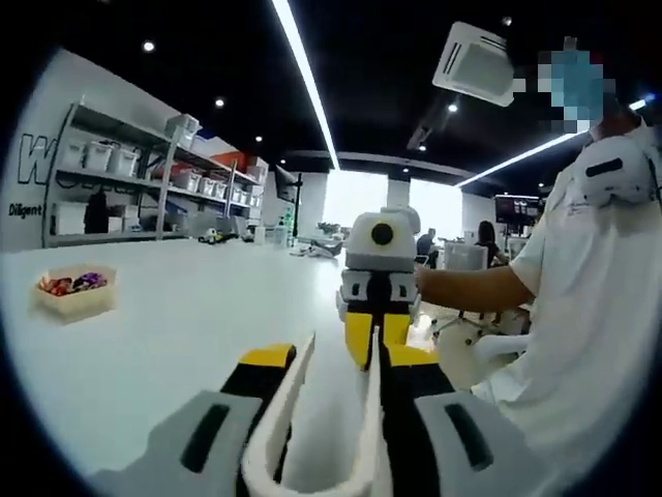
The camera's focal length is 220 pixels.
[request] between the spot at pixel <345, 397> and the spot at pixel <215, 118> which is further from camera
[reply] the spot at pixel <215, 118>
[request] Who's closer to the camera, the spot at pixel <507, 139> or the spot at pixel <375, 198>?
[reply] the spot at pixel <507, 139>
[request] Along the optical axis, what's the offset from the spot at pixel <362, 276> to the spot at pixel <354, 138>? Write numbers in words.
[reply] four hundred eight centimetres
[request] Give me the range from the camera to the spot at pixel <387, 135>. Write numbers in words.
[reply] three hundred ninety-four centimetres
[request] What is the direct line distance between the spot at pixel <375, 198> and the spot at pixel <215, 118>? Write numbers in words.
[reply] four hundred thirty-two centimetres
